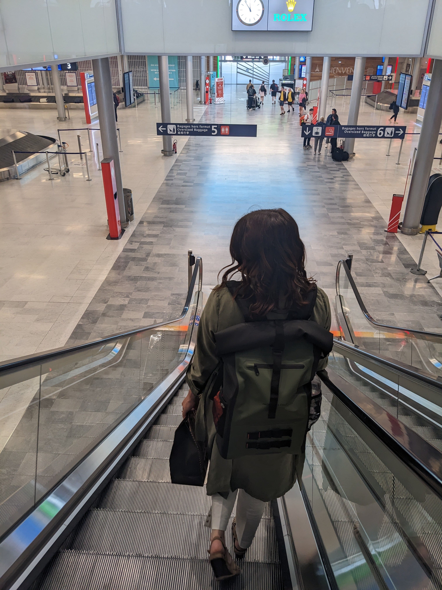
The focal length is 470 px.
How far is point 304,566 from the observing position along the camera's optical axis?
2.09 meters

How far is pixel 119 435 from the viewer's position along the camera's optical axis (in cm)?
341

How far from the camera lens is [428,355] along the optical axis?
201 inches

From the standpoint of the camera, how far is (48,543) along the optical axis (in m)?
2.18

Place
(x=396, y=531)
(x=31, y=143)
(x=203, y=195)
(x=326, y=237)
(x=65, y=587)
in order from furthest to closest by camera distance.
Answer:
1. (x=31, y=143)
2. (x=203, y=195)
3. (x=326, y=237)
4. (x=65, y=587)
5. (x=396, y=531)

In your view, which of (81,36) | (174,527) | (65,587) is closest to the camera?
(65,587)

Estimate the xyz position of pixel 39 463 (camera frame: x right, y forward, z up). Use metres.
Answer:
(-0.92, 2.37, -0.85)

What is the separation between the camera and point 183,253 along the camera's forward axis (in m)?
11.0

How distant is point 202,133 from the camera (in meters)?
14.0

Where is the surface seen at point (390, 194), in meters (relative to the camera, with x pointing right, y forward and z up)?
(5.52, 15.29, 3.28)

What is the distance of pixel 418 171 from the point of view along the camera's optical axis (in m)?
11.8

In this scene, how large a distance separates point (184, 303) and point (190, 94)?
18215 millimetres

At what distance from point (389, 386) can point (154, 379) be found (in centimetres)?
283

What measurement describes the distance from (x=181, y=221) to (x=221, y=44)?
4468mm

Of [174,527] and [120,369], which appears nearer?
[174,527]

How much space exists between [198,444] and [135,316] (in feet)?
21.9

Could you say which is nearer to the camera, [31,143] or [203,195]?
[203,195]

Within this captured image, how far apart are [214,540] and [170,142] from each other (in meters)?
19.1

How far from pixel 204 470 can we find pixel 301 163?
59.6 feet

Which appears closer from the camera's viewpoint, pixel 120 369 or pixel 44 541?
pixel 44 541

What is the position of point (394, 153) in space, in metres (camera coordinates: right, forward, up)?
(7.65, 20.69, 6.24)

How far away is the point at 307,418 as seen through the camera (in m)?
1.81

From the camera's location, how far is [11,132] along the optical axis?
21156 millimetres
